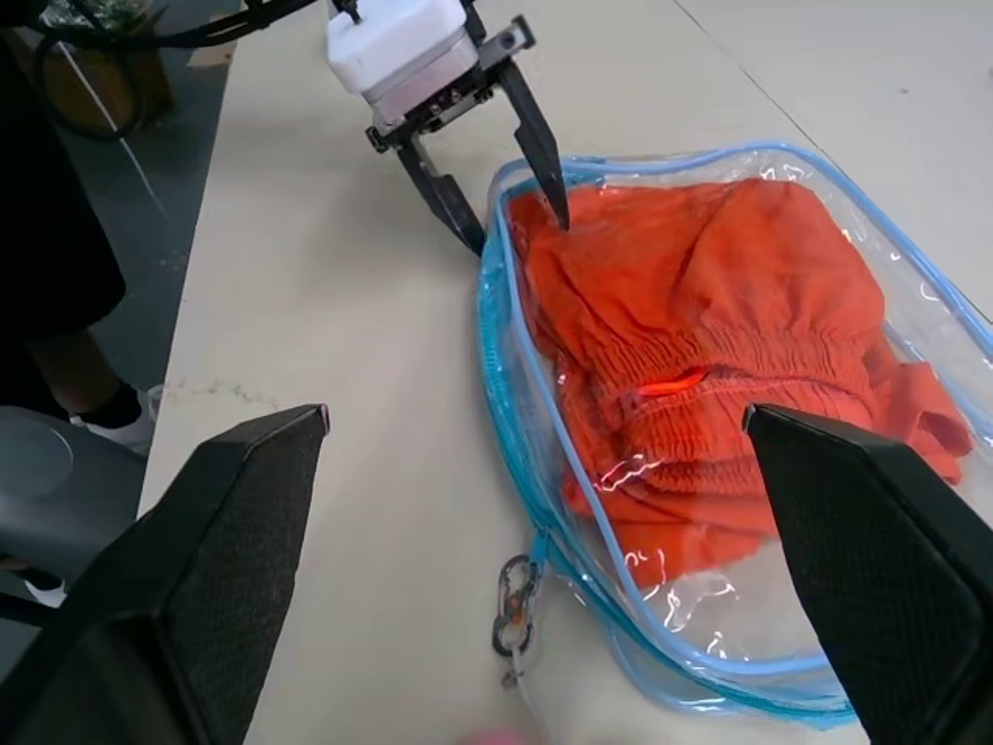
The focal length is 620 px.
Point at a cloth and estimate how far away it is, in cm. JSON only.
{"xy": [688, 303], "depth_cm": 26.2}
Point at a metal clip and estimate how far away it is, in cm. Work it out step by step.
Pixel: (518, 575)
Opposite edges: (509, 658), (522, 554)
Span in the image = √((522 − 509)² + (658 − 554)²) = 105 px
True span ≈ 3.4 cm
Distance = focal length × true span ÷ span in the image = 620 × 3.4 ÷ 105 = 20.1 cm
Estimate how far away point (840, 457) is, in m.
0.076
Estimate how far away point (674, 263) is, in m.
0.278
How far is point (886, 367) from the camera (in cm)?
24.9
